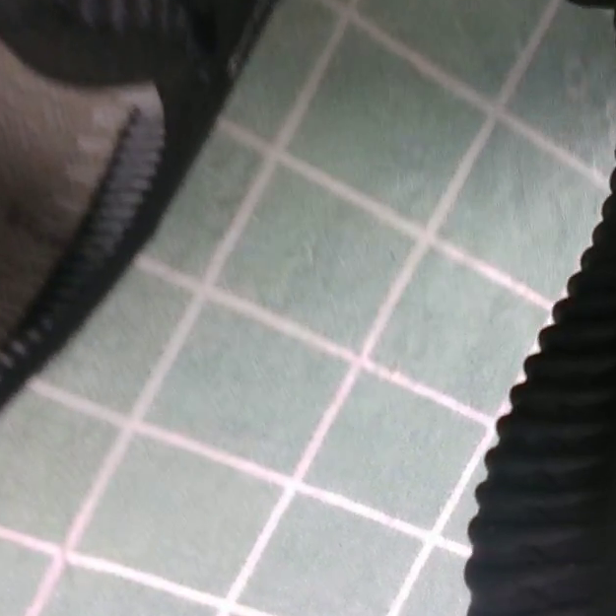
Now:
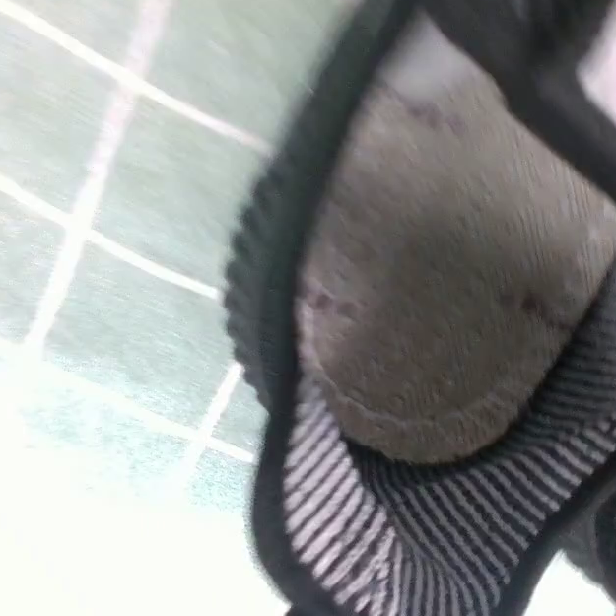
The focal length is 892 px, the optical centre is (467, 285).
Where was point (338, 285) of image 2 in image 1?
out of view
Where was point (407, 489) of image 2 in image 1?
out of view
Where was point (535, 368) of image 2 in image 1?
[25, 286]
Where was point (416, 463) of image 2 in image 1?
out of view
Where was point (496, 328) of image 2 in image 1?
out of view
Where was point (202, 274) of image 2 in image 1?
out of view
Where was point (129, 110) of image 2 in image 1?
out of view
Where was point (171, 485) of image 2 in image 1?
out of view
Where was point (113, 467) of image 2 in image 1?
out of view
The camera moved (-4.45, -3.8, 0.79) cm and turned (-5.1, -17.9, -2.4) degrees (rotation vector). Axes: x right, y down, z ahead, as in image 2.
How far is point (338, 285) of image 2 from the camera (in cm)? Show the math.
Match in image 1: out of view, so can't triangulate
Depth by eye: about 19.0 cm
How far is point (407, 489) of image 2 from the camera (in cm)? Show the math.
Match in image 1: out of view, so can't triangulate
Depth by eye: about 18.9 cm
